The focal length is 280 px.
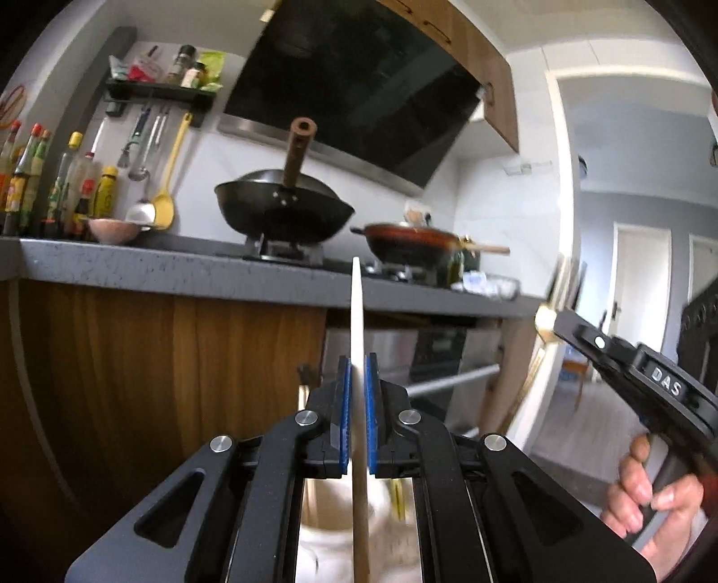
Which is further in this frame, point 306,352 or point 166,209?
point 166,209

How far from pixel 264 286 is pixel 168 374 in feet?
0.571

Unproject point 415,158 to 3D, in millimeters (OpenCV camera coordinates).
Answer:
(238, -575, 1042)

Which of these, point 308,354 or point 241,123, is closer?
point 308,354

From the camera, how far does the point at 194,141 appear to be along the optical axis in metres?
0.668

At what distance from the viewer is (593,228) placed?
250.2cm

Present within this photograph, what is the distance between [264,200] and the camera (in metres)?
0.509

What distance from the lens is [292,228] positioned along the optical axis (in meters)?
0.586

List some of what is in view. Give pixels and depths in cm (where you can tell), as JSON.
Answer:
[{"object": "pale wooden utensil", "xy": [357, 323], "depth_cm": 14.4}, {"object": "cream holder", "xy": [330, 529]}]

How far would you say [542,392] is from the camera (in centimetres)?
96.2

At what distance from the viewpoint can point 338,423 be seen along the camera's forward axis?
7.9cm

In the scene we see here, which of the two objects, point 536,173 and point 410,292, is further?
point 536,173

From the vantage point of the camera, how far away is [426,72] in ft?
2.492

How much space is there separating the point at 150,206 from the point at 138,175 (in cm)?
10.8

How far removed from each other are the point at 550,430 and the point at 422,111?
6.678 feet

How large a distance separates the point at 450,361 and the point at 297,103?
2.923 ft

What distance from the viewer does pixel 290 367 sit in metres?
0.382

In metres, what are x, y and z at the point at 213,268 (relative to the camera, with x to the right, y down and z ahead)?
(-0.162, -0.030, 0.276)
